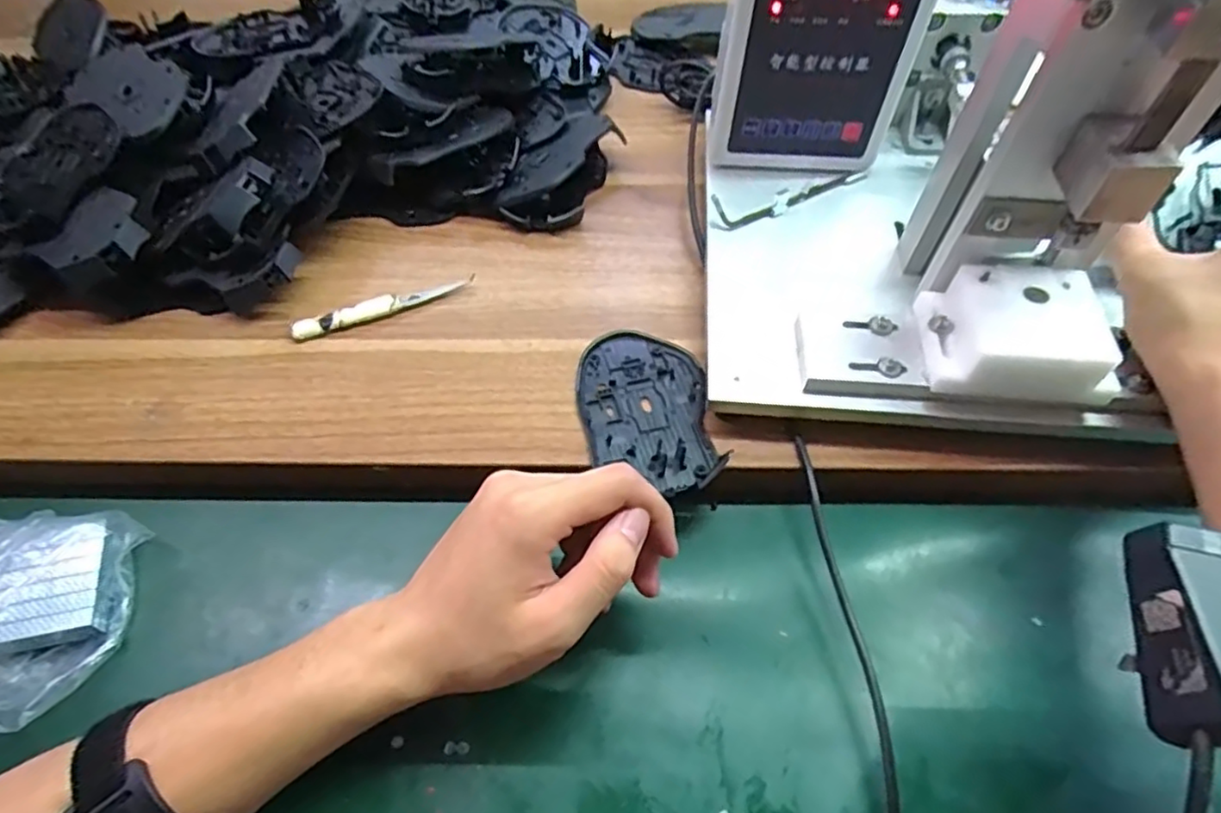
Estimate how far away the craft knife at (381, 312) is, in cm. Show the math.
Edges: (290, 334), (472, 280)
Actual span parallel to the image plane ≈ 12.0 cm
Span in the image = √((472 - 290)² + (334 - 280)²) = 190 px
Focal length ≈ 650 px
Distance from the camera = focal length × actual span / span in the image = 650 × 12.0 / 190 = 41.1 cm
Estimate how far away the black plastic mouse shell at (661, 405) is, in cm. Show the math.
Edges: (666, 340), (667, 500)
Actual span parallel to the image plane ≈ 9.1 cm
Span in the image = √((667 - 666)² + (500 - 340)²) = 160 px
Distance from the camera = focal length × actual span / span in the image = 650 × 9.1 / 160 = 37.0 cm
